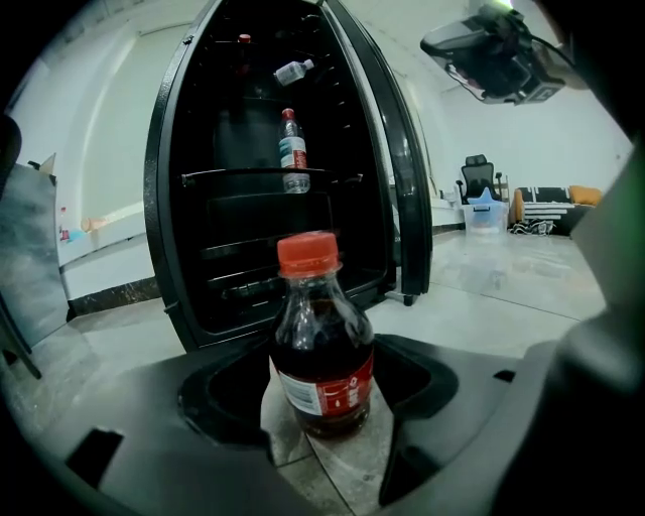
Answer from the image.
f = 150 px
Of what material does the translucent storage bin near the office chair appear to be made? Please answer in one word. Plastic
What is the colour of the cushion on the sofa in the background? Orange
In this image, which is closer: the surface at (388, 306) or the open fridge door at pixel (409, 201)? The open fridge door at pixel (409, 201) is in front.
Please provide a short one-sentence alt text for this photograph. A gripper holds a bottle of dark liquid with a red cap in front of an open black refrigerator.
